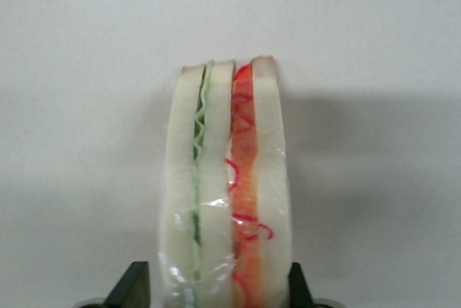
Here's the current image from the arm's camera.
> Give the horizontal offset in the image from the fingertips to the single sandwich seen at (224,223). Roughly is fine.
Should be 5 mm right.
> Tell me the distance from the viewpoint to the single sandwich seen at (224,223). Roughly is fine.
The camera is 123 mm from the single sandwich seen at (224,223).
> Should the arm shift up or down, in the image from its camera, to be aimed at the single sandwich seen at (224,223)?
In the picture, up.
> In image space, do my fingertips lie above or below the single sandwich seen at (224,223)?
The fingertips appear below the single sandwich seen at (224,223) in the shot.
